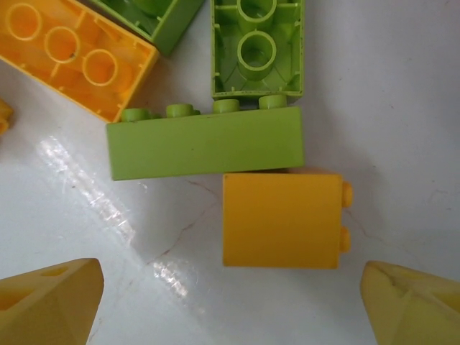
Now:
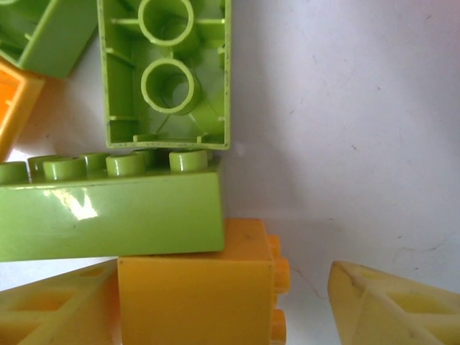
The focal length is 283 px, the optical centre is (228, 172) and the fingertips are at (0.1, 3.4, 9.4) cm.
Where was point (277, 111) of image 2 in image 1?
[329, 78]
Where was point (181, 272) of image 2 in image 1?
[272, 181]
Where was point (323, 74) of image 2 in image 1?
[365, 48]
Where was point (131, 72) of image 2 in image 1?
[220, 48]
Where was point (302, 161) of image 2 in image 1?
[350, 118]
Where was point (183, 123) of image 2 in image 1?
[257, 87]
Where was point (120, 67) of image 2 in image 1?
[217, 42]
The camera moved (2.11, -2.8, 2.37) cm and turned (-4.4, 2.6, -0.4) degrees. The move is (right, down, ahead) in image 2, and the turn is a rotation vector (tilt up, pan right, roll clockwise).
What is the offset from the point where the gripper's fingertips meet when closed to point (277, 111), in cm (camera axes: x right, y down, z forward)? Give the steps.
Match in image 1: (329, 78)
Lens distortion: small
With the camera's turn undone = (329, 78) rotated by (4.4, -2.6, 0.4) degrees = (318, 56)
Shift in y = 56 - 111 = -55 px
Pixels from centre = 56 - 172 = -116 px
Depth = (focal length × move down - pixels from centre × move ahead) / shift = (283 × (-2.8) - (-116) × 2.37) / (-55) = (-792.4 - (-274.92)) / (-55) = -517.48 / (-55) = 9.4 cm
Right of the camera = (x - centre x) × depth / focal length = (277 - 228) × 9.4 / 283 = 1.6 cm
Down from the camera = (y - centre y) × depth / focal length = (111 - 172) × 9.4 / 283 = -2.0 cm
Offset = (right, down, depth) - fingertips = (1.6, -2.0, 9.4) - (0.1, 3.4, 9.4) = (1.5, -5.4, 0.0) cm
If I closed now, would that point be between the fingertips? no
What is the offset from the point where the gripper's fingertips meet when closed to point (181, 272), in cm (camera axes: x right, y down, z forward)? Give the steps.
Match in image 1: (272, 181)
Lens distortion: small
With the camera's turn undone = (272, 181) rotated by (4.4, -2.6, 0.4) degrees = (259, 160)
Shift in y = 160 - 272 = -112 px
Pixels from centre = 160 - 172 = -12 px
Depth = (focal length × move down - pixels from centre × move ahead) / shift = (283 × (-2.8) - (-12) × 2.37) / (-112) = (-792.4 - (-28.44)) / (-112) = -763.96 / (-112) = 6.8 cm
Right of the camera = (x - centre x) × depth / focal length = (181 - 228) × 6.8 / 283 = -1.1 cm
Down from the camera = (y - centre y) × depth / focal length = (272 - 172) × 6.8 / 283 = 2.4 cm
Offset = (right, down, depth) - fingertips = (-1.1, 2.4, 6.8) - (0.1, 3.4, 9.4) = (-1.2, -1.0, -2.6) cm
If I closed now, would that point be between the fingertips? no
